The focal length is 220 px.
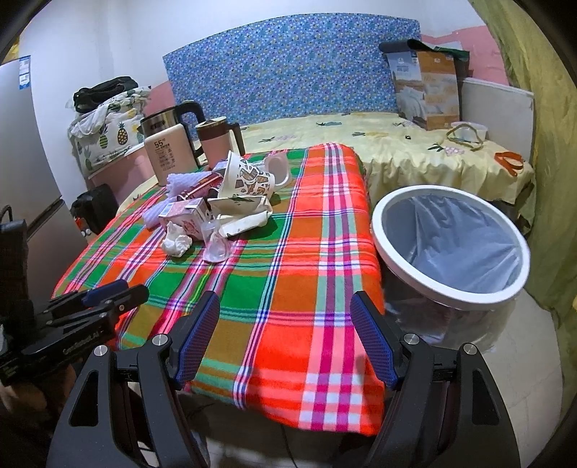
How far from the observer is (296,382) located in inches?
5.30

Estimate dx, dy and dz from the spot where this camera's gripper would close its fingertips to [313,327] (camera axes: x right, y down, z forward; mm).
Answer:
(24, 36, 41)

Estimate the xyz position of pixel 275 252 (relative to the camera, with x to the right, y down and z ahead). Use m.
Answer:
(-0.007, 0.016, 0.253)

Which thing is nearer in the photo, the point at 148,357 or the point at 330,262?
the point at 148,357

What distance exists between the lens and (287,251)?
250mm

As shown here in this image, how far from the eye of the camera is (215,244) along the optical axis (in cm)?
25.7

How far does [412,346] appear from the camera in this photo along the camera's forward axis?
0.221 feet

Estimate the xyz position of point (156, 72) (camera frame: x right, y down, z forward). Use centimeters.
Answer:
(-95.0, -125.8, 110.8)

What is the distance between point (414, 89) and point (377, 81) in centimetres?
36.1

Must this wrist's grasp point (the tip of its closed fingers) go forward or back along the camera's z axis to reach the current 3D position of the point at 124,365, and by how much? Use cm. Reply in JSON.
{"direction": "back", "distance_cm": 7.0}

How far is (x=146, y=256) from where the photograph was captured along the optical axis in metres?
0.297

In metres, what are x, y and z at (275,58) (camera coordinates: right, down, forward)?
(-0.044, -1.231, 1.137)

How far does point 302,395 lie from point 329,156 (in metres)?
0.475

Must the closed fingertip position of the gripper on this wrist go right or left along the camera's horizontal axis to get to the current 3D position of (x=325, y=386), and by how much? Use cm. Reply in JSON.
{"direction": "right", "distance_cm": 2.9}

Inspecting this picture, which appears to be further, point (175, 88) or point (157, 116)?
point (175, 88)

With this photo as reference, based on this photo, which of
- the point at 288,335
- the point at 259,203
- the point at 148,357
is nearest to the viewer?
the point at 148,357

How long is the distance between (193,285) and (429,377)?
0.772ft

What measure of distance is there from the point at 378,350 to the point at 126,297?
0.629ft

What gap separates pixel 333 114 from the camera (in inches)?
53.69

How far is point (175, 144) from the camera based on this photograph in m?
0.519

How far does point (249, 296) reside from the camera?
0.682 feet

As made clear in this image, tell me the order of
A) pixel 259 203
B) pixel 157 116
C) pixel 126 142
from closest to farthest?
1. pixel 259 203
2. pixel 157 116
3. pixel 126 142

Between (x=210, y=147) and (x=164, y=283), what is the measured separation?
40.2 cm

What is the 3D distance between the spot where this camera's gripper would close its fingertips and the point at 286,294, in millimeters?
75

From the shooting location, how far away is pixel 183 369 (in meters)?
0.064

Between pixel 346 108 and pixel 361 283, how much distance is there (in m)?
1.537

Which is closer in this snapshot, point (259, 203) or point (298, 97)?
point (259, 203)
